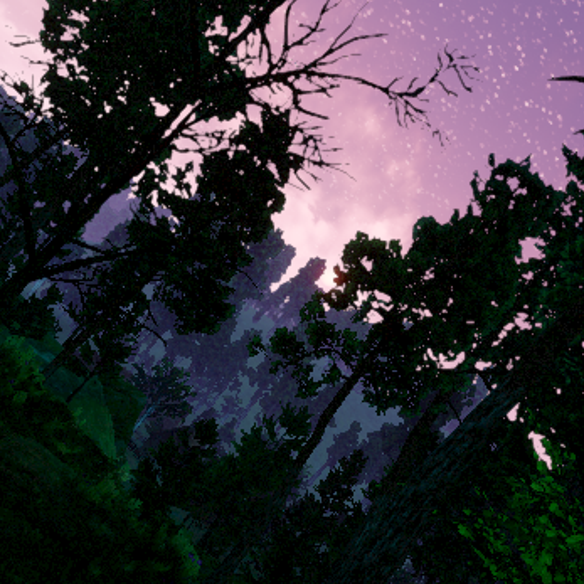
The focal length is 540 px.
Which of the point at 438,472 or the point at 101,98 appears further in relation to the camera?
the point at 101,98

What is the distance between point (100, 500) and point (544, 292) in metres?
15.1

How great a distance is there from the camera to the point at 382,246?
21.5m

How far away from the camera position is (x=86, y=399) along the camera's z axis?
2043 inches

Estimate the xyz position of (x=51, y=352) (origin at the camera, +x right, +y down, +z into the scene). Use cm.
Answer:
(-2206, 600, 5372)

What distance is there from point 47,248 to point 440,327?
2031cm

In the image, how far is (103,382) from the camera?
57.4 metres

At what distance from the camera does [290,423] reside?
47.7 metres

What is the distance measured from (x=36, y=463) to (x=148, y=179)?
25.2 meters

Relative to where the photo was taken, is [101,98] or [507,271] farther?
[101,98]

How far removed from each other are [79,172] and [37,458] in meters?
43.2

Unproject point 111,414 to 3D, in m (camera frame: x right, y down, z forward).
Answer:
(-17.67, 12.63, 56.21)

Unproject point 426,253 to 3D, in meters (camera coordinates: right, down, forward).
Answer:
(13.40, -3.65, 51.86)

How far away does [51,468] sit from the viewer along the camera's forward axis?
5.57 metres

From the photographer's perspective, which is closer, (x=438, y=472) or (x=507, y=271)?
(x=438, y=472)

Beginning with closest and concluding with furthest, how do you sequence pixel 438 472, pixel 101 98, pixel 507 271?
pixel 438 472 < pixel 507 271 < pixel 101 98

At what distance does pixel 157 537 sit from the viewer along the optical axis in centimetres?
624

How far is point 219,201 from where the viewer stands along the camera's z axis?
30.8 meters

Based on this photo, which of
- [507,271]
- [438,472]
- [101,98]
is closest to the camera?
[438,472]

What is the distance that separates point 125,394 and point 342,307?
37379mm

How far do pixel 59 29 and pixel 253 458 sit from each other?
3559 cm

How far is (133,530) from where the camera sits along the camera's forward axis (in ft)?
20.4

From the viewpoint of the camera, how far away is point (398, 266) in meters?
21.9
